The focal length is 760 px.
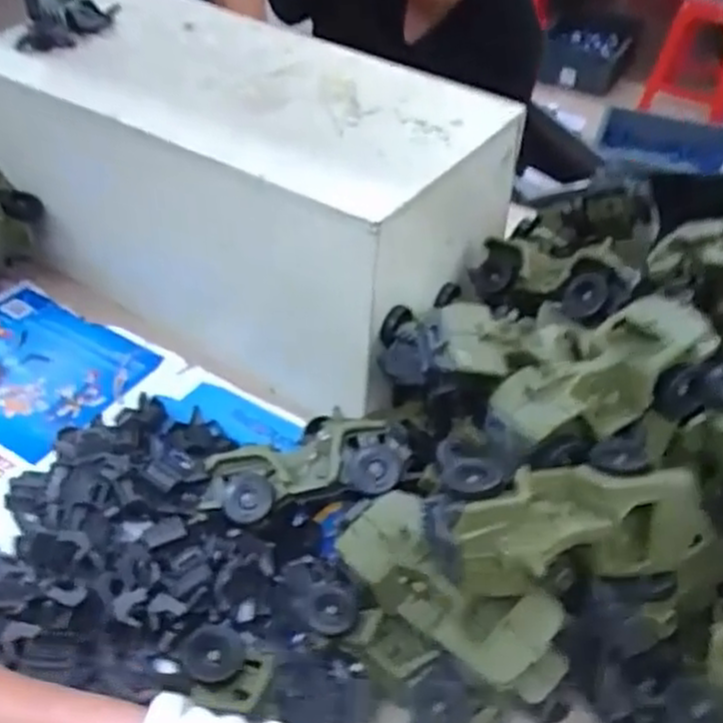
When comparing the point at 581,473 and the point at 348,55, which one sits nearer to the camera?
the point at 581,473

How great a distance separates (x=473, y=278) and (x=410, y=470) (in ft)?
0.874

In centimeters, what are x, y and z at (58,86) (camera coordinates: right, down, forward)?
(-32.5, -29.5, 82.8)

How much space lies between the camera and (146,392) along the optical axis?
34.72 inches

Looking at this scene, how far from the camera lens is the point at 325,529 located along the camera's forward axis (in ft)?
2.512

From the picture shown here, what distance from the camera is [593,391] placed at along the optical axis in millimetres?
611

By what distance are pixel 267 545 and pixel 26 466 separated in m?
0.286

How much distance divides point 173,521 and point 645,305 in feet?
1.509

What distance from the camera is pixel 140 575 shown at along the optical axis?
635 millimetres

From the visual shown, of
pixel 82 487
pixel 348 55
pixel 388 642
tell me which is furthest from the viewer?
pixel 348 55

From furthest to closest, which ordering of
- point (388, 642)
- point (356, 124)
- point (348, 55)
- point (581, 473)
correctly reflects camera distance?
1. point (348, 55)
2. point (356, 124)
3. point (388, 642)
4. point (581, 473)

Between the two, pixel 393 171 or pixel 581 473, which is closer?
pixel 581 473

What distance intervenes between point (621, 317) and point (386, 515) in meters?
0.253

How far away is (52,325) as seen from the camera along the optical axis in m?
0.968

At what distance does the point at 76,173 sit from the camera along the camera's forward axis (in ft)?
2.877

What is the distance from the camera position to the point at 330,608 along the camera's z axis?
615mm

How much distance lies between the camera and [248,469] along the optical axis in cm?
66.5

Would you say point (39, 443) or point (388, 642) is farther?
point (39, 443)

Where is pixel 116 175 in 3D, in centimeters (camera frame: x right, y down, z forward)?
(-26.7, -20.2, 83.7)

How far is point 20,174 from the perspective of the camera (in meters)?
0.935

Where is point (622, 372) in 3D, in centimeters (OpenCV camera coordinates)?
(20.3, 0.9, 59.5)

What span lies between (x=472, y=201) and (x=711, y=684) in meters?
0.519

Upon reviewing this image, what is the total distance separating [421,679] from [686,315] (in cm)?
35.1
